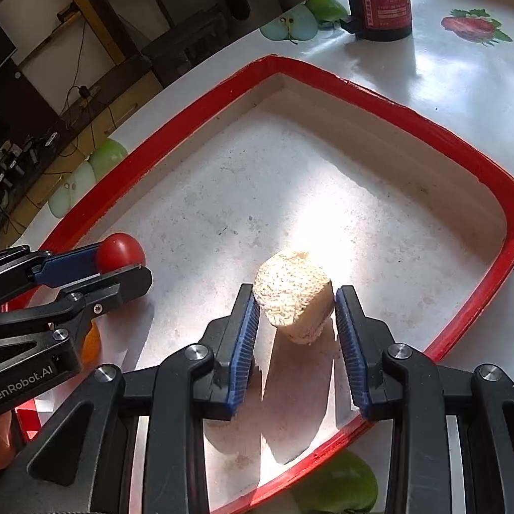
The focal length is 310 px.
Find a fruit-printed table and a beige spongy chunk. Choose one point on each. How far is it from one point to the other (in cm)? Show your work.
Fruit-printed table: pixel (488, 79), depth ≈ 18.9 cm
Beige spongy chunk: pixel (295, 305), depth ≈ 10.6 cm
Gap in the image plane ≈ 20.3 cm
Depth gap = 18.9 - 10.6 = 8.3 cm
Total distance = √(gap in the image plane² + depth gap²) = √(20.3² + 8.3²) = 21.9 cm
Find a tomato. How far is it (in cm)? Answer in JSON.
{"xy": [121, 249], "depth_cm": 15.4}
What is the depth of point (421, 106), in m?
0.190
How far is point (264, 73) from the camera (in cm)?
21.7
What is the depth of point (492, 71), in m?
0.192
